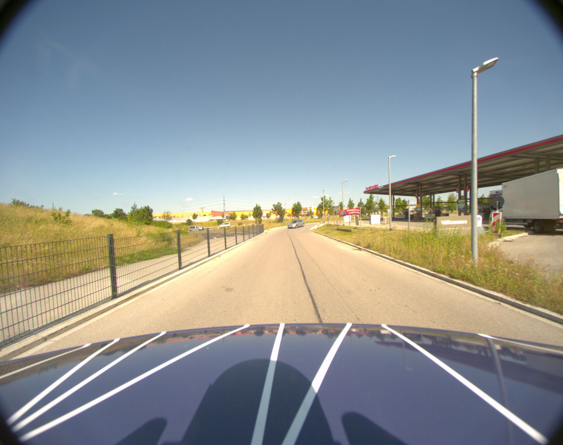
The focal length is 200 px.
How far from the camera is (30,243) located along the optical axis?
10326mm

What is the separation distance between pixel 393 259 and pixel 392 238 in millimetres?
4970

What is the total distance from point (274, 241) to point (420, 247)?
11.3 meters

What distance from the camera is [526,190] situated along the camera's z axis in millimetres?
11104

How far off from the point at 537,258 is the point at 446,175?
72.3 ft

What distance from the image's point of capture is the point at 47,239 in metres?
11.4

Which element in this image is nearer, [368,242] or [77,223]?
[368,242]

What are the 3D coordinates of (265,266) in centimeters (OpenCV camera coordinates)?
(-67, 159, 761)

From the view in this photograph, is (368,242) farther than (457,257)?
Yes

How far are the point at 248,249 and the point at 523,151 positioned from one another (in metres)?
22.8

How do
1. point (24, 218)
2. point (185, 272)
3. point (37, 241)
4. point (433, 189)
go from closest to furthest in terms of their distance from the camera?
1. point (185, 272)
2. point (37, 241)
3. point (24, 218)
4. point (433, 189)

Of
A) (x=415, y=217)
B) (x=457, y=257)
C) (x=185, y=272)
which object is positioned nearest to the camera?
(x=457, y=257)

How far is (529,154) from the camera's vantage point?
1650cm

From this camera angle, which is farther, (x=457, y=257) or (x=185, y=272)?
(x=185, y=272)

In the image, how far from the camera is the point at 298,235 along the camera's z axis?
905 inches

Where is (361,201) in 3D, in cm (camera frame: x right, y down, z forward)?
(2397, -719, 6016)

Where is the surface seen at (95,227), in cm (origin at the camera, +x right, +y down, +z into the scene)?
(-1510, 21, 1595)

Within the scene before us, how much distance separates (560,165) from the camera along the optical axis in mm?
18901

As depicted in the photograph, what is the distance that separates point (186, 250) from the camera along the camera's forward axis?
641 inches

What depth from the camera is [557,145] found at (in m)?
14.0

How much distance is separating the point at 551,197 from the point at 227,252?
1641 cm

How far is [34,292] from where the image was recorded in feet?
20.1

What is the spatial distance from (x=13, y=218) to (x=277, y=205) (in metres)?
45.2
